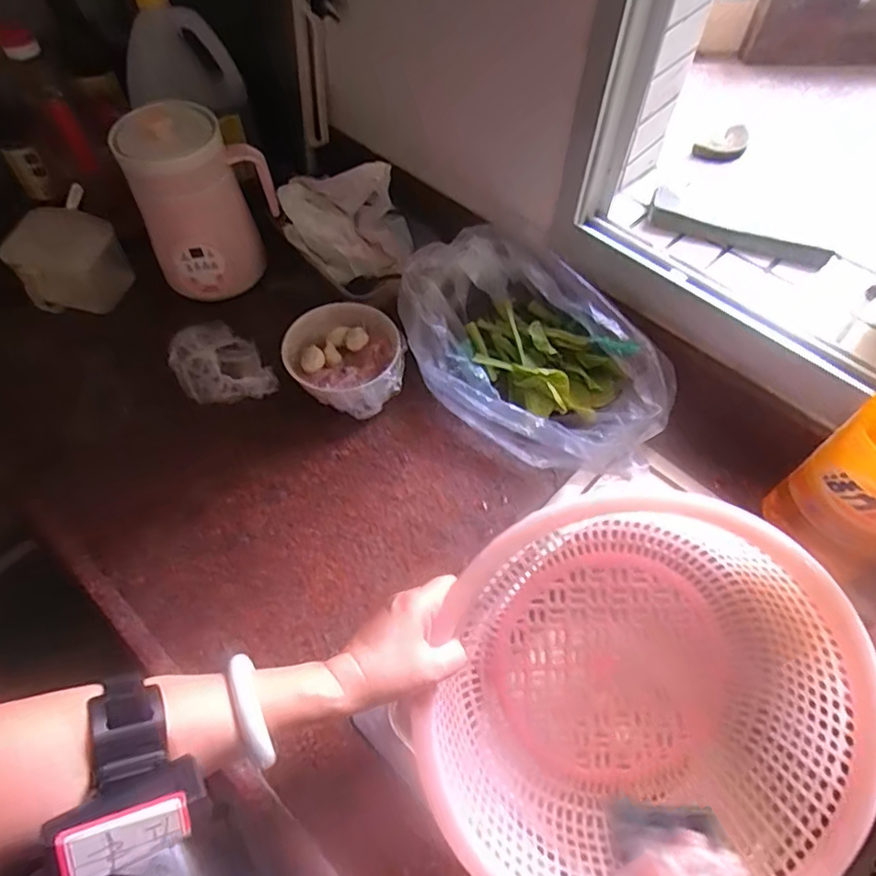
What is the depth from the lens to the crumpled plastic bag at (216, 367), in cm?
66.8
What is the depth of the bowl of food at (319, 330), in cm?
65.8
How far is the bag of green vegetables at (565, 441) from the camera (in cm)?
63.3
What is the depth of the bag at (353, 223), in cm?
70.4
